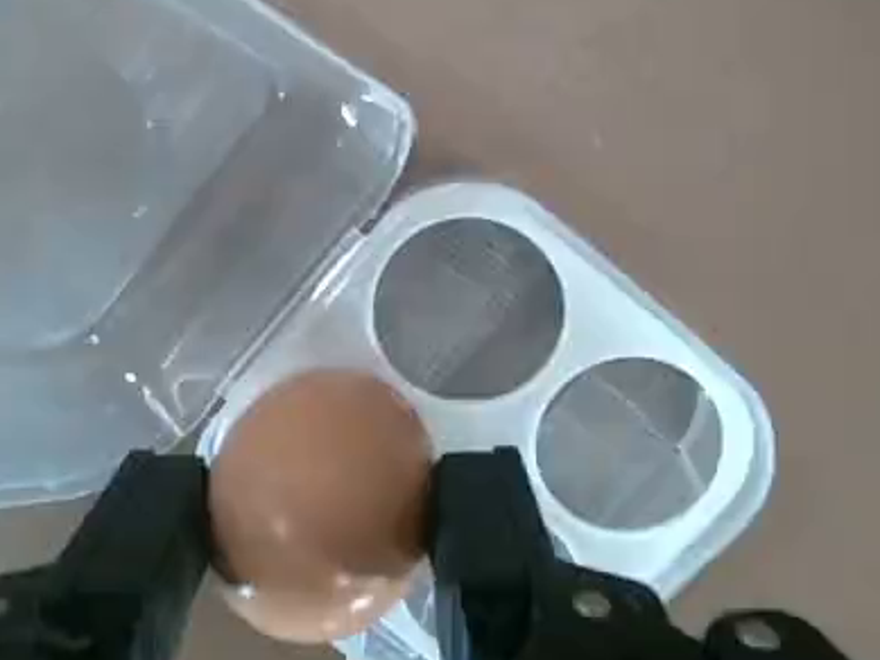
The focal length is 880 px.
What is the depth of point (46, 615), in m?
0.100
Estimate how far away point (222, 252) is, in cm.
18.4
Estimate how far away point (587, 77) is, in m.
0.206
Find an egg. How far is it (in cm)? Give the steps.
Location: (324, 462)
Edge pixels: (208, 493), (424, 517)
Apparent span = √((424 − 208)² + (517 − 493)²) = 217 px
Real span ≈ 3.3 cm
Distance from the camera = focal length × real span / apparent span = 880 × 3.3 / 217 = 13.4 cm
